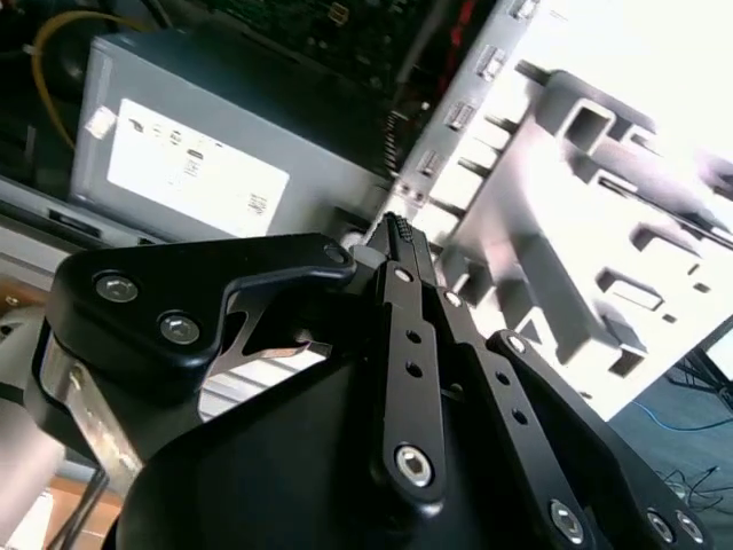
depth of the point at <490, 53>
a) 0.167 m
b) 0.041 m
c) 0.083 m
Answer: a
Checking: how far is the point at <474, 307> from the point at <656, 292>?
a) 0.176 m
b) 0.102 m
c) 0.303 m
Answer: a
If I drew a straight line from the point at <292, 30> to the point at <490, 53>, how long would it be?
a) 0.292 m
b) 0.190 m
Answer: b
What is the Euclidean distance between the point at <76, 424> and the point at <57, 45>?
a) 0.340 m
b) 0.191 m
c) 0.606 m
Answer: a
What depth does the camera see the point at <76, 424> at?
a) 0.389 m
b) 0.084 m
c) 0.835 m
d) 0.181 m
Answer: b
